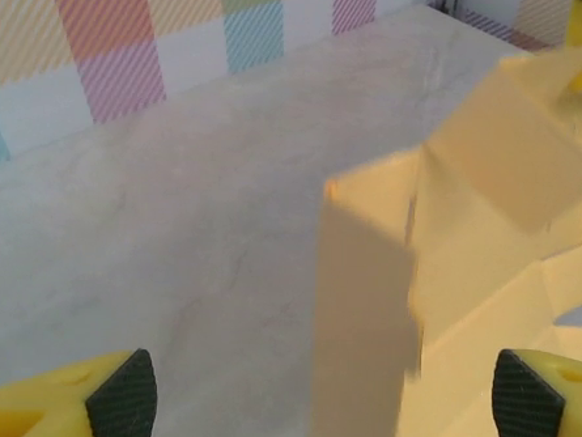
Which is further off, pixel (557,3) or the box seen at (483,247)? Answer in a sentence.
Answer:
Pixel (557,3), it's more distant.
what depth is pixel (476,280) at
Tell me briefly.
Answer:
Somewhere near 24.0 cm.
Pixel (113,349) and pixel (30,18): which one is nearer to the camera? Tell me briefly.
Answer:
Pixel (113,349), by the look of it.
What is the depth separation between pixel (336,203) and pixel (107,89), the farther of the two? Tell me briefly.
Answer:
41.1 cm behind.
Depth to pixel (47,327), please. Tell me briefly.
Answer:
Somewhere near 39.7 cm.
